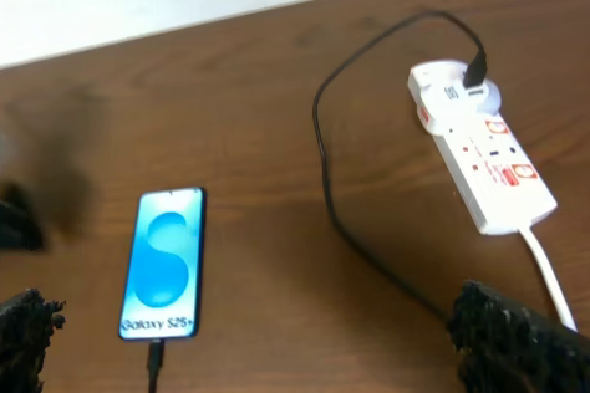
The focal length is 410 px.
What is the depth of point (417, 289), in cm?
34.3
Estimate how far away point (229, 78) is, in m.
0.54
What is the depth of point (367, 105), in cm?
46.8
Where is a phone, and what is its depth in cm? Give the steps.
Location: (164, 269)
Edge pixels: (158, 337), (167, 190)
Apparent span = √((167 - 158)² + (337 - 190)²) = 147 px
Actual span ≈ 15.5 cm
Depth = focal length × actual span / apparent span = 410 × 15.5 / 147 = 43.2 cm
